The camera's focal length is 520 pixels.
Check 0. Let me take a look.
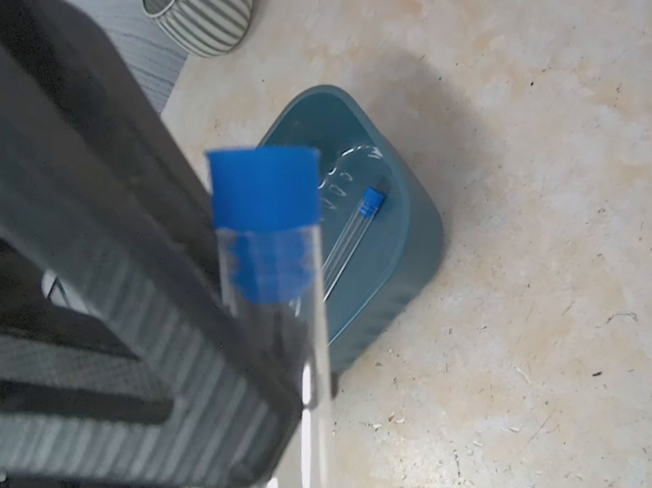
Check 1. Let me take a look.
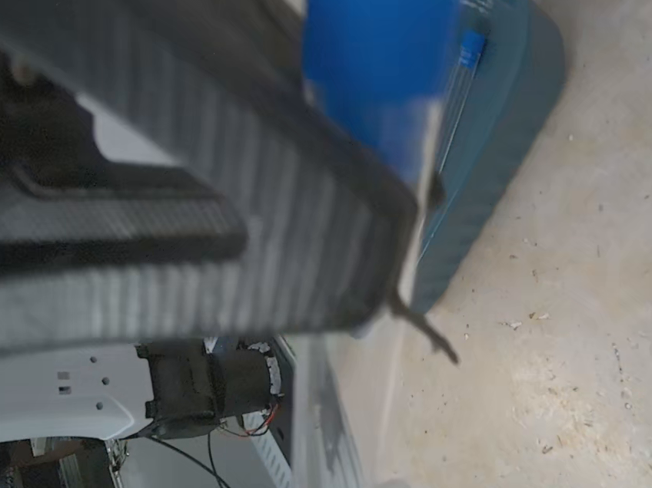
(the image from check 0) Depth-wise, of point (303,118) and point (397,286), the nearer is point (397,286).
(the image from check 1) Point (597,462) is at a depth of 27.3 cm.
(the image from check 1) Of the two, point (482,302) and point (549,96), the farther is point (482,302).
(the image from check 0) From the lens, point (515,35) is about 34.8 cm away.
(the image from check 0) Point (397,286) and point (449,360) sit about 6.3 cm from each other.
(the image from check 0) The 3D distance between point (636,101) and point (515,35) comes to 9.9 cm.
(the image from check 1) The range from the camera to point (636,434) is 25.6 cm.
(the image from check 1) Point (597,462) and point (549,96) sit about 20.3 cm from each other.
